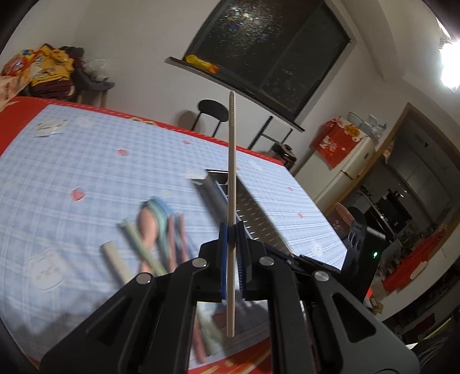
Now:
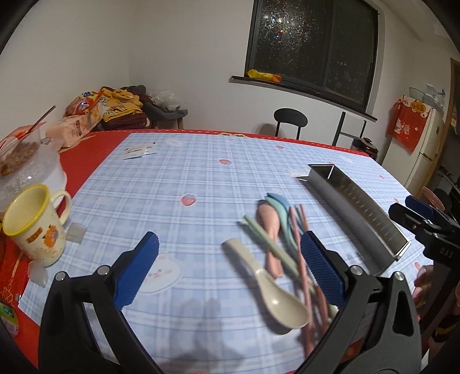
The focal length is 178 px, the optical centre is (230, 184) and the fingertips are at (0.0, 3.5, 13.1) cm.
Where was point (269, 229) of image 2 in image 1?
[146, 236]
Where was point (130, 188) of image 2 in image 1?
[32, 173]
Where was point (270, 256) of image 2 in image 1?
[144, 264]
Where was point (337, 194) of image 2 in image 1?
[227, 204]
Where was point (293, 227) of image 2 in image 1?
[170, 236]
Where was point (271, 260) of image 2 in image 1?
[143, 268]
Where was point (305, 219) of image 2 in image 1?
[184, 230]
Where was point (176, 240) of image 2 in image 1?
[63, 237]
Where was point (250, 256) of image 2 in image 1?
[122, 262]
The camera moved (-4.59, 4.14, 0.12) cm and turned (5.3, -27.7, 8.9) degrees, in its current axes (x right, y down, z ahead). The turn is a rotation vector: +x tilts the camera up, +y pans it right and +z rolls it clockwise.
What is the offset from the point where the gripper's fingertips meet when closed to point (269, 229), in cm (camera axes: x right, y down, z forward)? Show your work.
Match in image 1: (146, 236)
Lens distortion: too large to triangulate
Depth by eye: about 24.7 cm
Right of the camera: about 5.8 cm
Down from the camera: about 6.5 cm
From the fingertips = (right, down, depth) - fingertips = (5.8, 6.5, 24.7) - (0.0, 3.5, 13.1) = (5.8, 3.0, 11.6) cm
Between the fingers? no
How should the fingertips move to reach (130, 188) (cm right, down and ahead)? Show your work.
Match in image 1: (32, 173)
Lens distortion: too large to triangulate
Depth by eye: about 29.7 cm
Right of the camera: about -18.6 cm
Down from the camera: about 0.7 cm
From the fingertips = (right, down, depth) - fingertips = (-18.6, 0.7, 29.7) - (0.0, 3.5, 13.1) = (-18.6, -2.8, 16.6) cm
Between the fingers? no
